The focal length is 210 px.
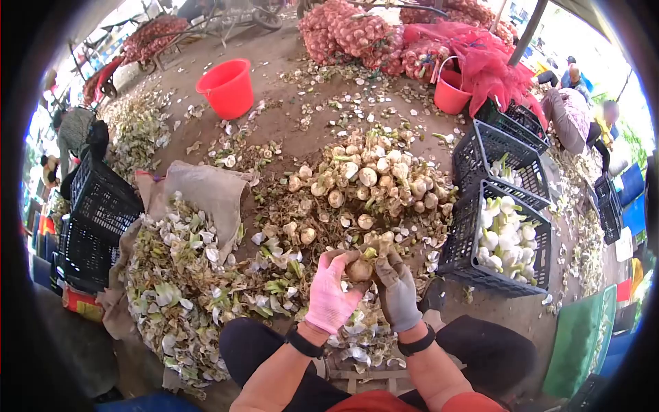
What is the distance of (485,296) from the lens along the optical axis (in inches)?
25.54

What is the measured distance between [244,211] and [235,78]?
61.8 centimetres

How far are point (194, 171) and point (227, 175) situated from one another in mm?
210

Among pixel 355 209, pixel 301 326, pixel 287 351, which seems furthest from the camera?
pixel 355 209

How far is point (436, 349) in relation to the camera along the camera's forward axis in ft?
0.871

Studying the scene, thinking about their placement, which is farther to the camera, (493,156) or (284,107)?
(284,107)

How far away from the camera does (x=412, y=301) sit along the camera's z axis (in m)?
0.292

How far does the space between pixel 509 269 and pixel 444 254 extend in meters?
0.255

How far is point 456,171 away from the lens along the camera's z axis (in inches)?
33.88

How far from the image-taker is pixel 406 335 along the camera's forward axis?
0.936ft

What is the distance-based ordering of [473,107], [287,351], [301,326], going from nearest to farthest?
[287,351], [301,326], [473,107]

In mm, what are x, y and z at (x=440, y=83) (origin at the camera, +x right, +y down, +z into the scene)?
(534, -643, 912)

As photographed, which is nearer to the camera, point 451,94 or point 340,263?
point 340,263

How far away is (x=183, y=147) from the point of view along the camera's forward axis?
0.924 meters

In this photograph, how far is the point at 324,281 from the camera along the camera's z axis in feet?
0.960

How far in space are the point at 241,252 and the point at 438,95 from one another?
1.265 m

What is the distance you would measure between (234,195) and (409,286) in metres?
0.643

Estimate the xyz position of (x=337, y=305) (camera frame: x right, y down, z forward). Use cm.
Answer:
(-0.6, 14.9, 28.2)

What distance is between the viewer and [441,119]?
1.022 m

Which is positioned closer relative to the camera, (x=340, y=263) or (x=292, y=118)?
(x=340, y=263)

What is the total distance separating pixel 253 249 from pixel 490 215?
2.718 ft

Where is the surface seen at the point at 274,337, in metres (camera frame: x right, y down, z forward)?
(-0.118, 0.236, 0.303)

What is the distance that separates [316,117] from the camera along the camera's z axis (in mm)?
986
